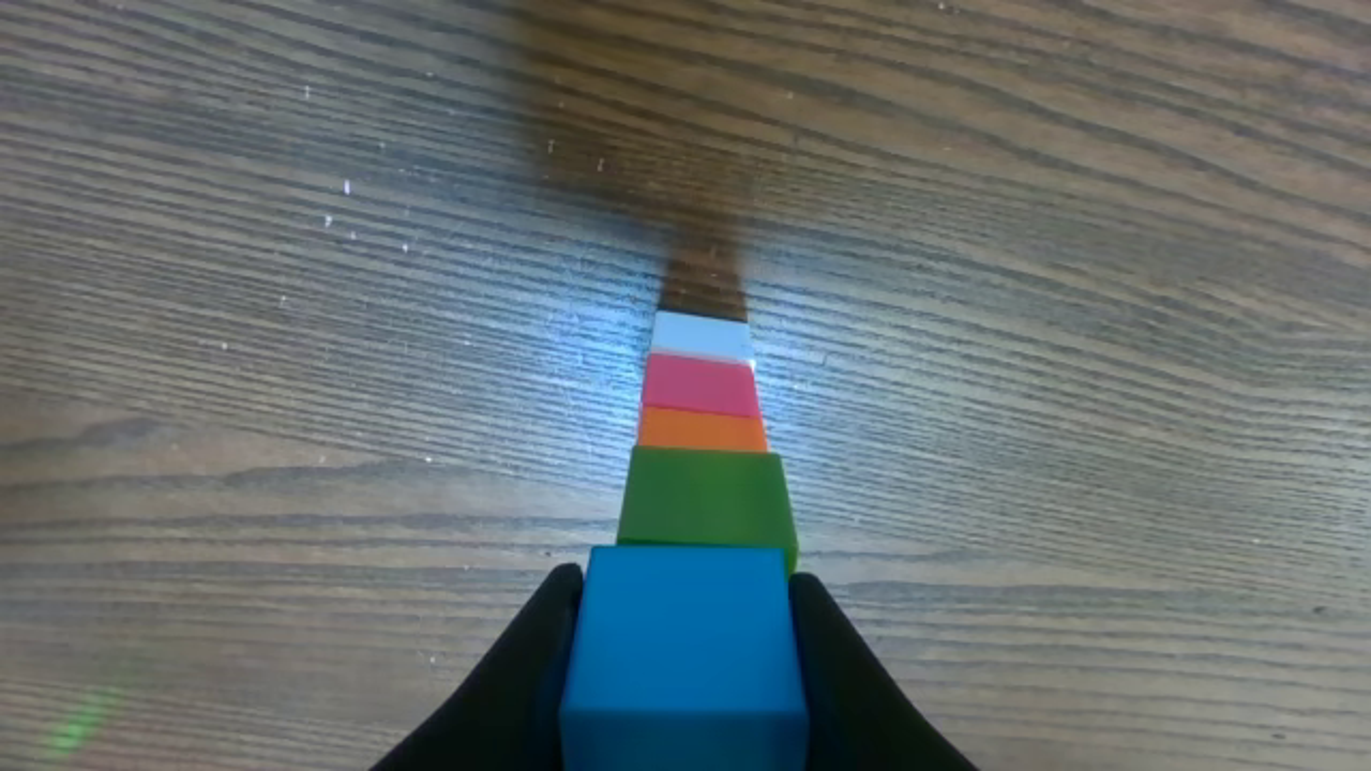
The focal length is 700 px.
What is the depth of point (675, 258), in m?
0.185
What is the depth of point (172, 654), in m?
0.246
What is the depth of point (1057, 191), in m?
0.177
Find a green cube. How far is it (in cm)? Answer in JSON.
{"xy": [707, 500], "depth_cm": 10.5}
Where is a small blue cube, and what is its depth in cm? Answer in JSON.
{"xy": [654, 677], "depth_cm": 7.2}
